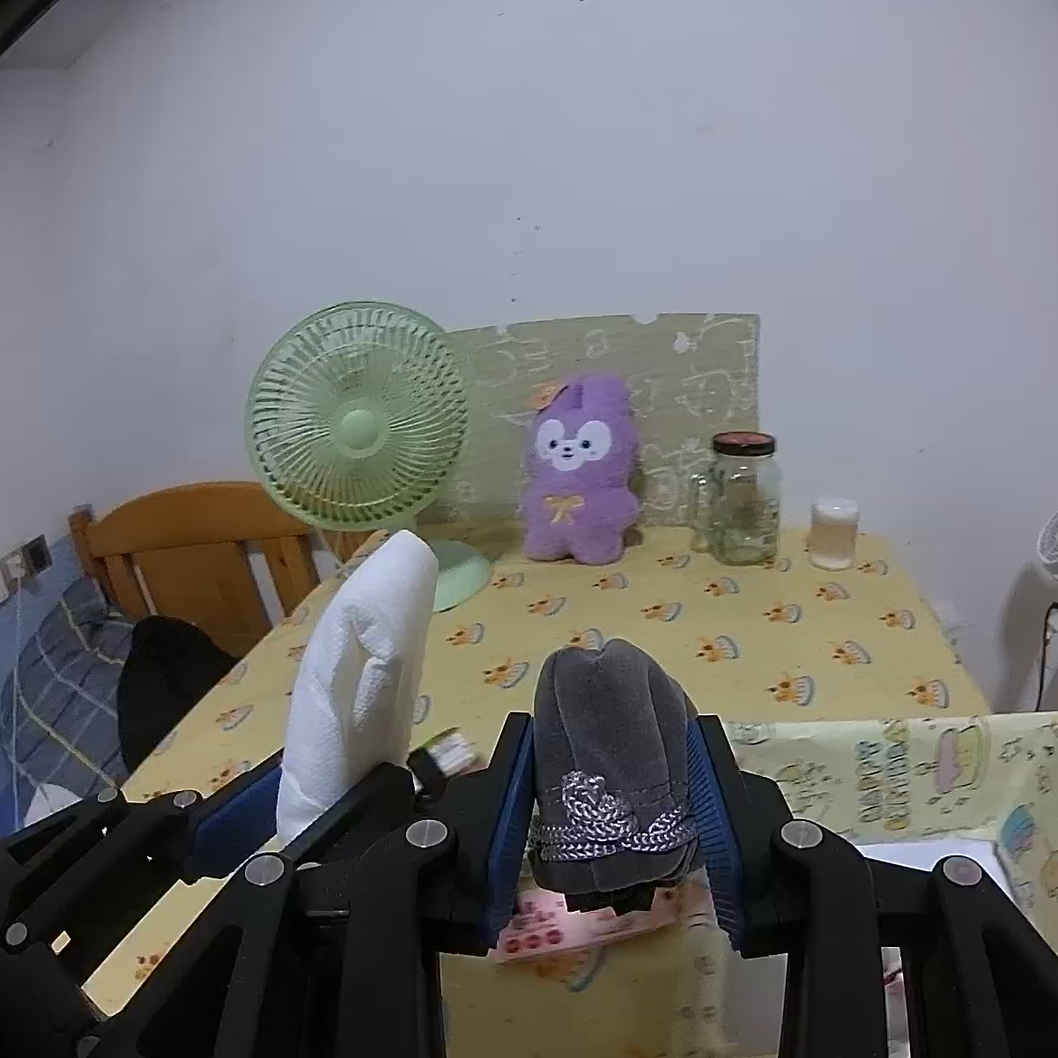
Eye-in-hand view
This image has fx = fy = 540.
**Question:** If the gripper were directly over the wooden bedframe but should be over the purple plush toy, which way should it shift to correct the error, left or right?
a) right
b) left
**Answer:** a)

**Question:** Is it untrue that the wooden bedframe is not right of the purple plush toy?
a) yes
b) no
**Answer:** b)

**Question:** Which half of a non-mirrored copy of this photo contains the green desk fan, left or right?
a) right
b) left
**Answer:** b)

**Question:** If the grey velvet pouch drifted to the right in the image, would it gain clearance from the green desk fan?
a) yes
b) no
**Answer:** a)

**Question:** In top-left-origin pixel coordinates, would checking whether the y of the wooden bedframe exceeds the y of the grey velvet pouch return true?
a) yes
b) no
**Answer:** b)

